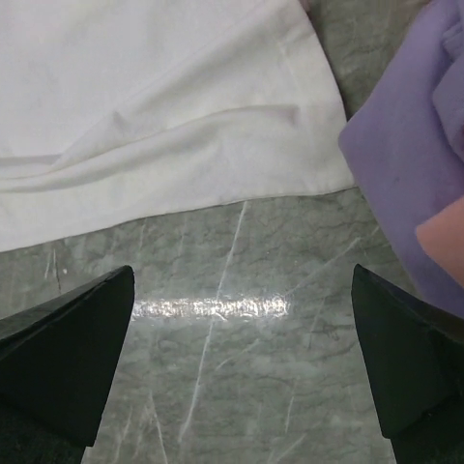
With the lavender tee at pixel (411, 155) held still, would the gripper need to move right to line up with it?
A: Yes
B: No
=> A
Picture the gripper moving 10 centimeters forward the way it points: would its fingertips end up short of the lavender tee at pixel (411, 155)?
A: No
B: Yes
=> A
